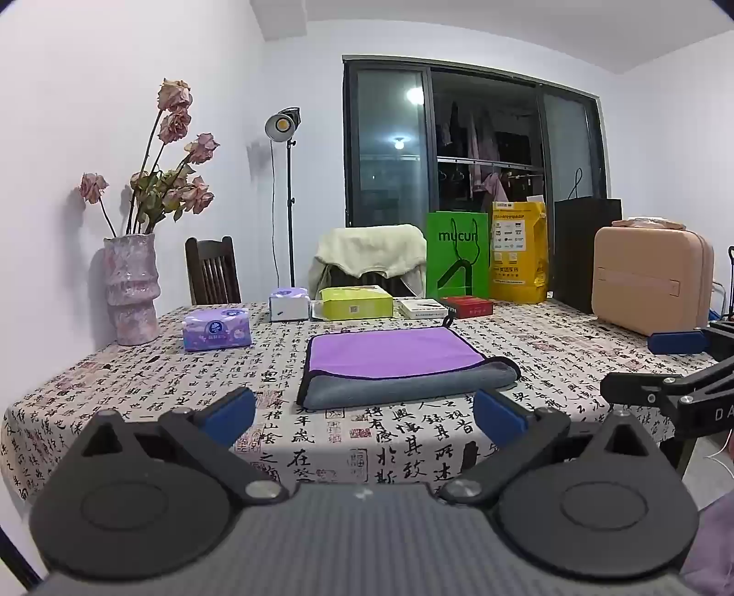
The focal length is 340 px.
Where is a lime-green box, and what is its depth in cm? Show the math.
Pixel: (355, 300)
Edge pixels: (320, 304), (392, 301)
Span in pixels = sqrt((392 - 320)**2 + (304 - 301)**2) = 72 px
True span ~ 17.4 cm
Depth = focal length * true span / span in pixels = 340 * 17.4 / 72 = 82.2 cm
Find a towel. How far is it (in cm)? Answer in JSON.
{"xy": [391, 251], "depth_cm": 177.8}
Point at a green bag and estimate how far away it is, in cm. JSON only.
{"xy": [457, 236], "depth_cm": 93.7}
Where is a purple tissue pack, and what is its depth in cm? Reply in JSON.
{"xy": [210, 328], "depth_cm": 59.5}
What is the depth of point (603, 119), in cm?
225.1
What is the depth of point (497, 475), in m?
0.06
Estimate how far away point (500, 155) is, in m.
3.02
